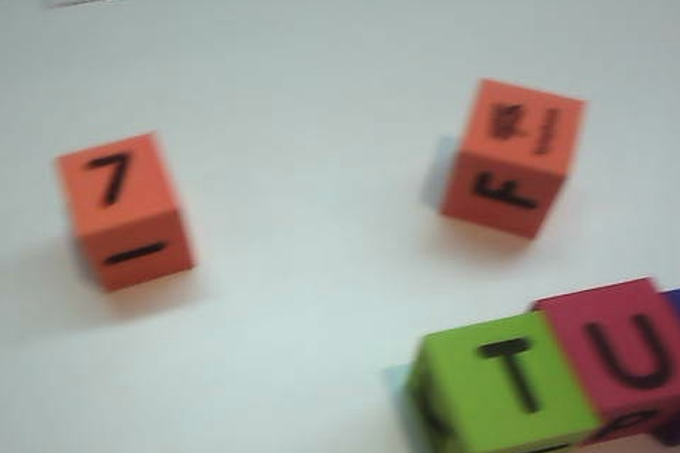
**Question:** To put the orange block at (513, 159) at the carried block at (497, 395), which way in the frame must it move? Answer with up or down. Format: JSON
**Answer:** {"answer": "down"}

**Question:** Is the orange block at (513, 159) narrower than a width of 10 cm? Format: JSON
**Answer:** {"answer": true}

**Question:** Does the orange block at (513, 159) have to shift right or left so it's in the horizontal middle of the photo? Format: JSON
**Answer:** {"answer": "left"}

